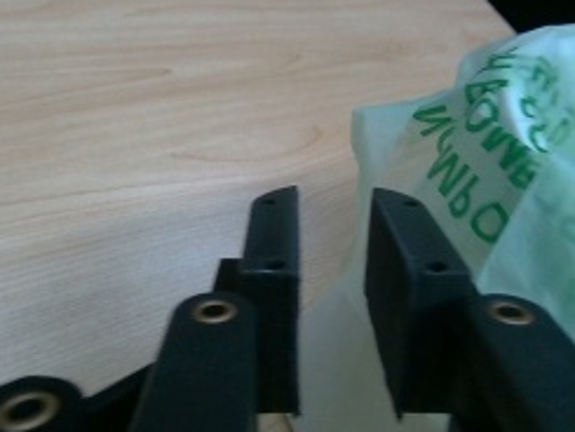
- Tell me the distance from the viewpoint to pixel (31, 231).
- 8.2 in
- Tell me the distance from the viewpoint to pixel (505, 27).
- 20.1 in
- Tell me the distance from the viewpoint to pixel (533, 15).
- 48.6 in
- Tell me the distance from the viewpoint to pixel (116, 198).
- 9.1 in
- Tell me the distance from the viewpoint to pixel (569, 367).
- 2.3 in
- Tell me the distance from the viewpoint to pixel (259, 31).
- 13.5 in
